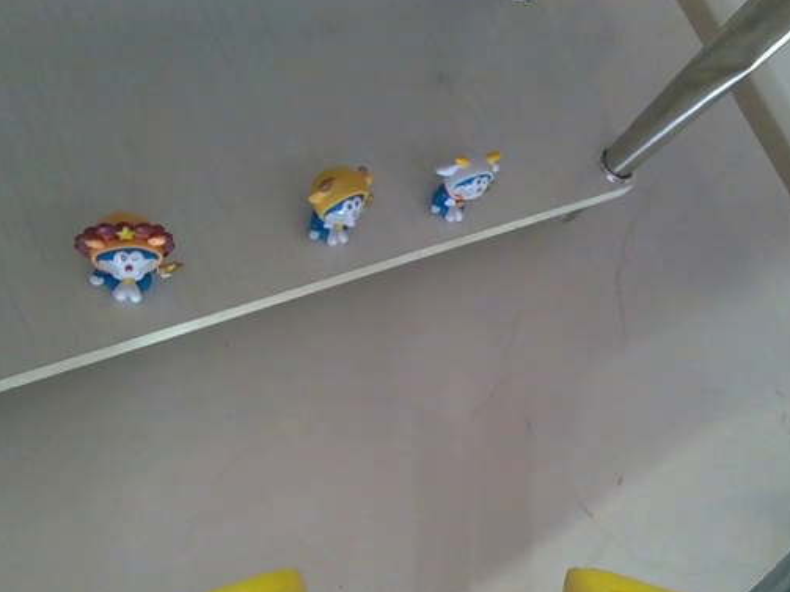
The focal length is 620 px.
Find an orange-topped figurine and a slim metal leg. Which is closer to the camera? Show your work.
Orange-topped figurine: at (129, 247), depth ≈ 25.7 cm
Slim metal leg: at (767, 19), depth ≈ 34.1 cm
Depths: 25.7 < 34.1
Answer: orange-topped figurine
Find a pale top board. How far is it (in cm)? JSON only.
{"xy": [189, 112], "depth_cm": 33.1}
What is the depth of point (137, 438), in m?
0.333
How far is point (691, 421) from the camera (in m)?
0.501
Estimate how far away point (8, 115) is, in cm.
29.2
